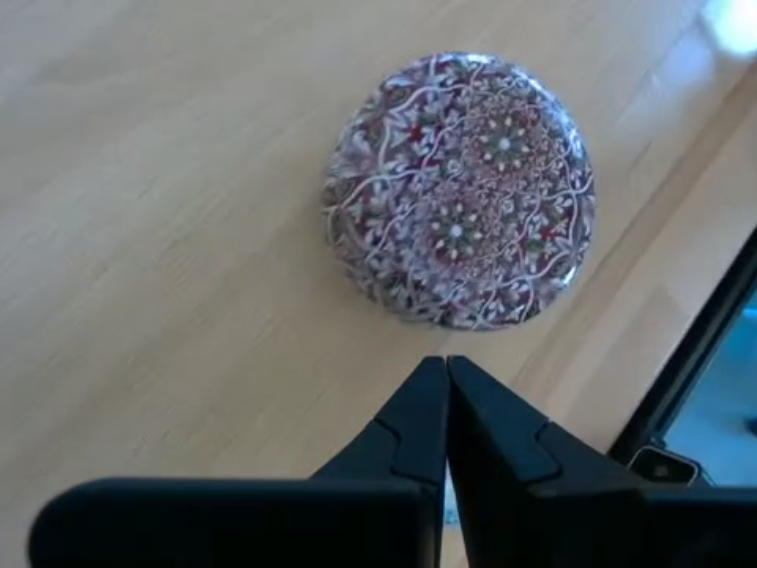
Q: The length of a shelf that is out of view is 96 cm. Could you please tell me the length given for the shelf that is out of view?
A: 96 cm
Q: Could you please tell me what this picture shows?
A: A round object with an ornate pattern rests on a light wooden surface, with the dark jaws of a gripper at the bottom of the view.
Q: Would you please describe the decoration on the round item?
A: It is covered in an intricate floral pattern with pale, curling lines.
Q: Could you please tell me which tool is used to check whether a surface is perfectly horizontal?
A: A spirit level
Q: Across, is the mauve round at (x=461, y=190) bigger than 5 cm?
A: Yes
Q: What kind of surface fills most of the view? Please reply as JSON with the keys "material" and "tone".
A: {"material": "wood", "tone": "light"}
